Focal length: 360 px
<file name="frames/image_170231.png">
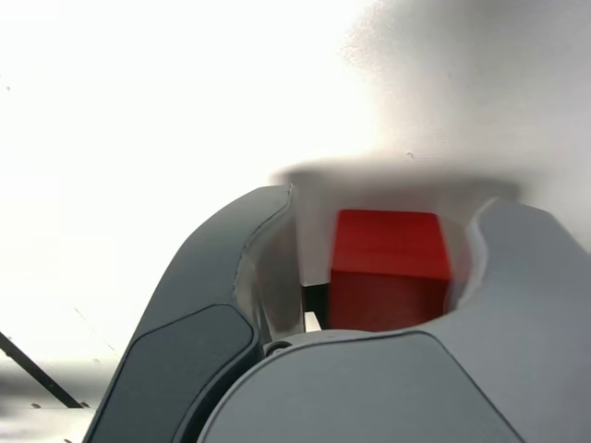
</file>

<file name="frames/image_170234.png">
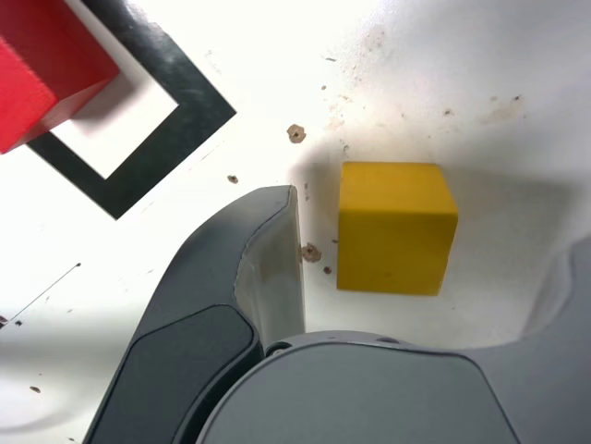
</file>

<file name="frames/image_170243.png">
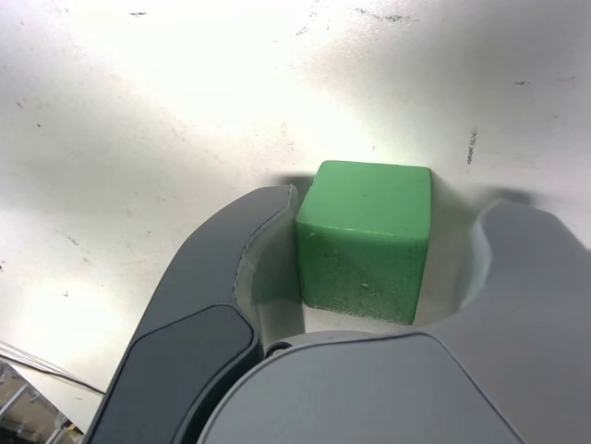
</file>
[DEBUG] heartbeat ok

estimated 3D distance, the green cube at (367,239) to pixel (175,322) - 5.7 cm
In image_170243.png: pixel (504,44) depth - 10.0 cm
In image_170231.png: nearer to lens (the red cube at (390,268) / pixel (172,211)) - the red cube at (390,268)
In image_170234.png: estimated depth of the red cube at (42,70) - 11.8 cm
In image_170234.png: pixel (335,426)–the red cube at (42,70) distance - 13.6 cm
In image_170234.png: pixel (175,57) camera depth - 14.3 cm
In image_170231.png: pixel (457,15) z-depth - 10.8 cm
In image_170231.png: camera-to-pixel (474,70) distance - 11.6 cm
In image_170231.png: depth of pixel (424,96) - 12.3 cm
